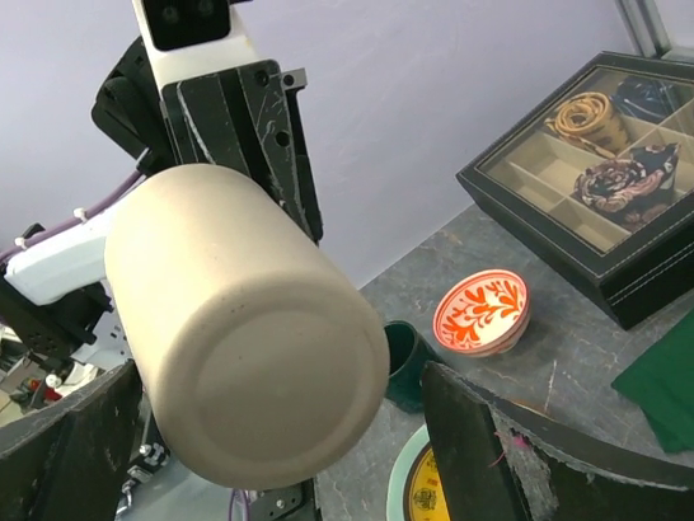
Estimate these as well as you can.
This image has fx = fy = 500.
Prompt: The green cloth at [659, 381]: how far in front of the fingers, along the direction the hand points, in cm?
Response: Around 14.3 centimetres to go.

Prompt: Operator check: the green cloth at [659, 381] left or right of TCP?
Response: Should be right.

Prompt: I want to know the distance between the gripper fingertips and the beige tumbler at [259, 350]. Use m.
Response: Around 0.035 metres, I'd say.

